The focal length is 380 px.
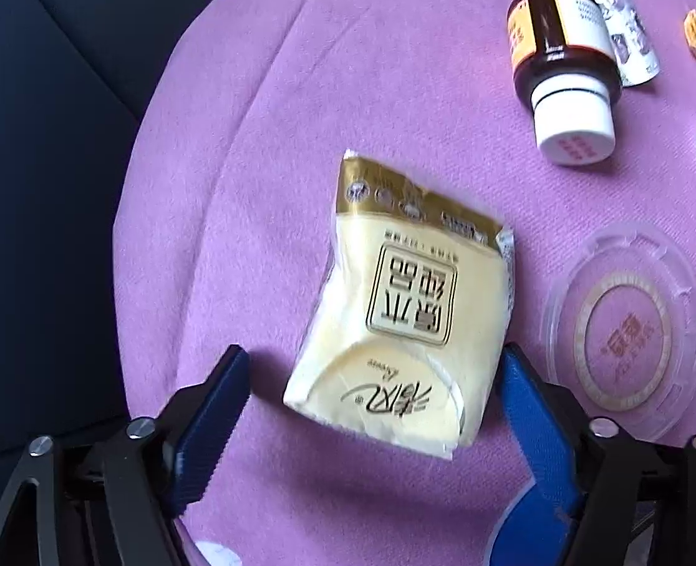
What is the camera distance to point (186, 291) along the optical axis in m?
0.120

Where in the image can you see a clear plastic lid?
(623, 336)

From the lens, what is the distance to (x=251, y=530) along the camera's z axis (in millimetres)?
111

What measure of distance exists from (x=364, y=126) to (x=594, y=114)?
0.253ft

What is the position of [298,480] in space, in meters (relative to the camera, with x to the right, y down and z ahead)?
(-0.017, 0.063, 0.111)

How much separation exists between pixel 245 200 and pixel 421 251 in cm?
6.3

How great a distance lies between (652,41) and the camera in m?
0.133

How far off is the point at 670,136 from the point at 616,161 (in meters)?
0.048

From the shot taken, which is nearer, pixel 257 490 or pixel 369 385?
pixel 369 385

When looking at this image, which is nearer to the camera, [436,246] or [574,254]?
[436,246]

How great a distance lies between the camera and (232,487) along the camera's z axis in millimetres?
114

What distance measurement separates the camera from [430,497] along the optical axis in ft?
0.356

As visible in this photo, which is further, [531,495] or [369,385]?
[531,495]

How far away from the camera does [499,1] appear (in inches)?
5.22

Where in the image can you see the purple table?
(374, 41)

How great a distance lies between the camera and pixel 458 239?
93mm

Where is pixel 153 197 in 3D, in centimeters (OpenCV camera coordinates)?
(-7.1, -3.0, 12.5)

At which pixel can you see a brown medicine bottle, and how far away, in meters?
[562,66], 0.094 meters

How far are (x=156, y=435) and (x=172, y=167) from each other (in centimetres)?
9.5

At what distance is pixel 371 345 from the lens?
0.082 meters
